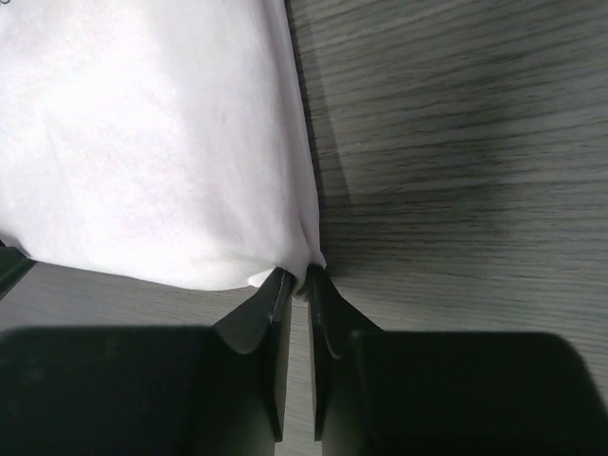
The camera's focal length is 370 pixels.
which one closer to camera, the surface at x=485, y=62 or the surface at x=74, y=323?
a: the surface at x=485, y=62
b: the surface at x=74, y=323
a
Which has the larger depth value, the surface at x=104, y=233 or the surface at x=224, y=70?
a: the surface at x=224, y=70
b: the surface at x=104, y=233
b
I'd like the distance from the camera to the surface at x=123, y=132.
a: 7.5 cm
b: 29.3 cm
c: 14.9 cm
c
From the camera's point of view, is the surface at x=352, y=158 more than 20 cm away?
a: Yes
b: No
b
